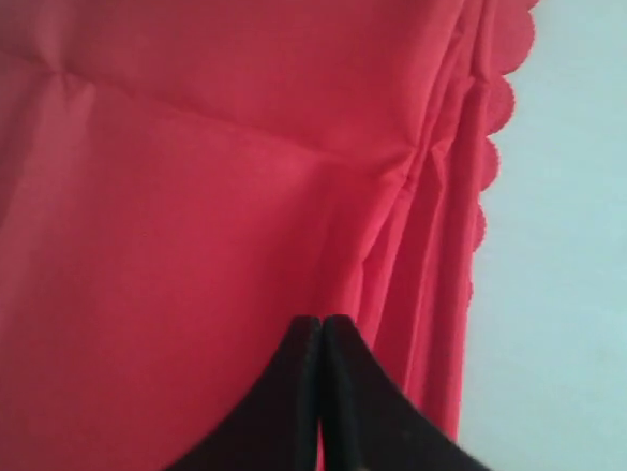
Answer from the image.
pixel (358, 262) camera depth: 28.5 centimetres
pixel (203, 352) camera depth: 28.8 centimetres
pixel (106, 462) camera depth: 28.8 centimetres
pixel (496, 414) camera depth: 27.9 centimetres
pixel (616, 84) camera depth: 29.1 centimetres
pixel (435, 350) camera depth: 27.8 centimetres
